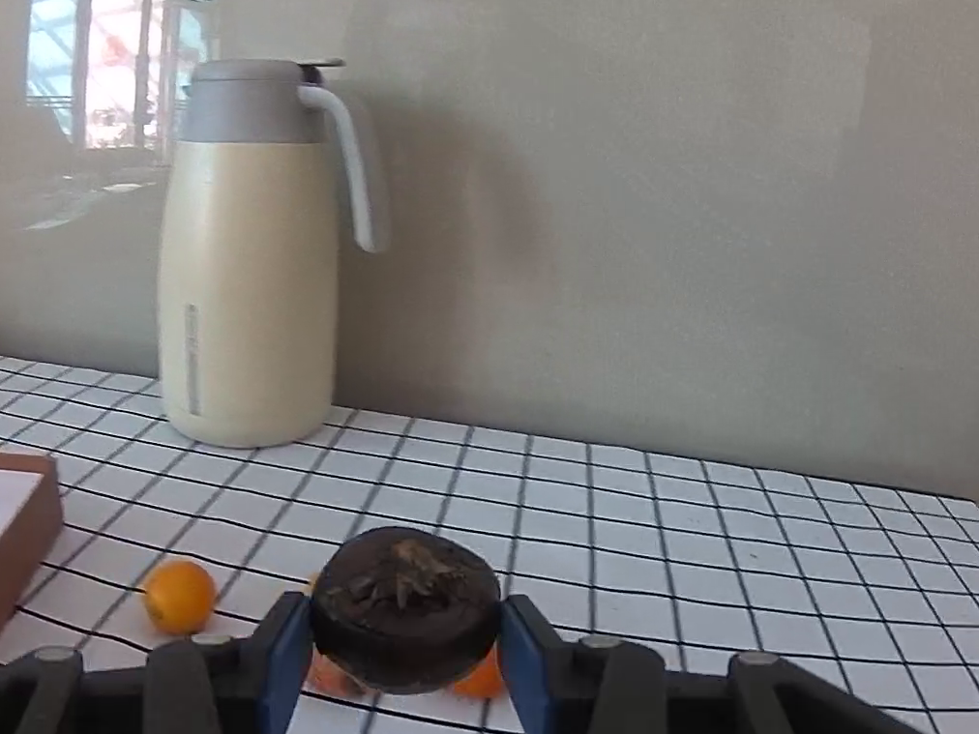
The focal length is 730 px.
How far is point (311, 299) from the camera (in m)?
0.499
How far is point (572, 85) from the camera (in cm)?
50.3
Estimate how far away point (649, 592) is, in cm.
38.9
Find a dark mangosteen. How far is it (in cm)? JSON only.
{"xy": [405, 623], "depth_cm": 13.5}
